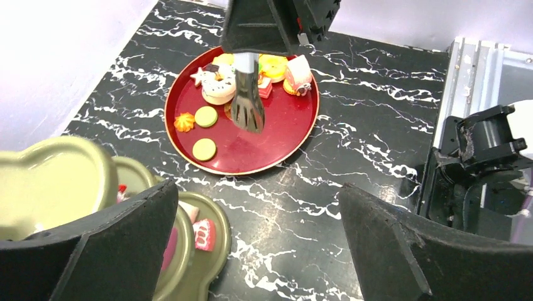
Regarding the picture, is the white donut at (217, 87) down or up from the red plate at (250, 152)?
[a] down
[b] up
b

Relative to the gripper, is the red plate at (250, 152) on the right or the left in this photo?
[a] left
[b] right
a

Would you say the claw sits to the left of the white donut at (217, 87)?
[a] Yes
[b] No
b

